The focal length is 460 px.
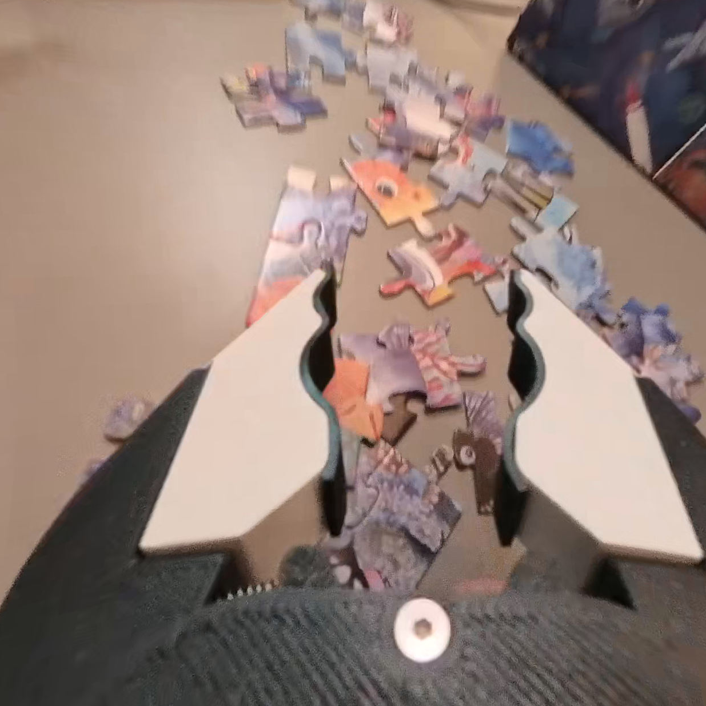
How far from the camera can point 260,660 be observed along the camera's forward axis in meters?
0.053

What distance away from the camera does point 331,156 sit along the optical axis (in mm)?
237

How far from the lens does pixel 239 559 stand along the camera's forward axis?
6.8 cm

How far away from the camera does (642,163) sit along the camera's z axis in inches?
10.75

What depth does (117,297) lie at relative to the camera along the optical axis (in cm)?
18.6

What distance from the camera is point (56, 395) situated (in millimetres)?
169

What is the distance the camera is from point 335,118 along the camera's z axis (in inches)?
9.81

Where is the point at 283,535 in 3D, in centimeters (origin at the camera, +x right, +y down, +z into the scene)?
(-0.9, 2.6, 7.1)

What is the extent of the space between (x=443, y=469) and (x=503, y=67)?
29.1 centimetres

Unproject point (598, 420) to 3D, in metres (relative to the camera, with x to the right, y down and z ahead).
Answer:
(0.043, 0.012, 0.076)

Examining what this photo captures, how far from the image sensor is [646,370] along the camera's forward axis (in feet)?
0.677

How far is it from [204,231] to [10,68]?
0.404ft

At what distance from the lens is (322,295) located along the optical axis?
0.119 metres

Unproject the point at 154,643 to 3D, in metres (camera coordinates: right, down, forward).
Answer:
(-0.021, 0.032, 0.060)
